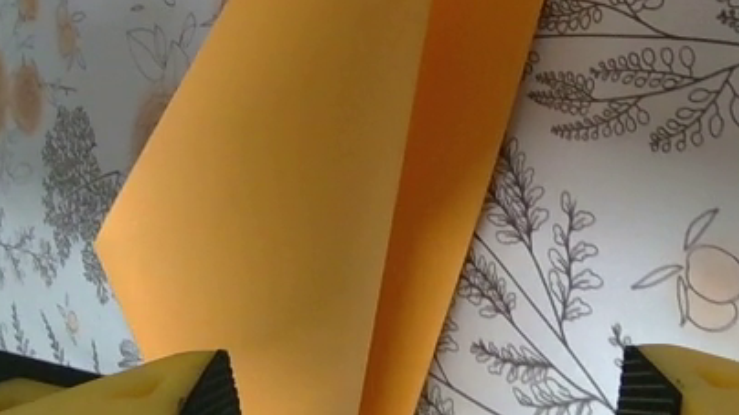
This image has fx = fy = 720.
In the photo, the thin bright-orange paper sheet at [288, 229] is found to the left of the gripper.
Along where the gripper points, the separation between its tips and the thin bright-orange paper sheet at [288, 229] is 3 cm.
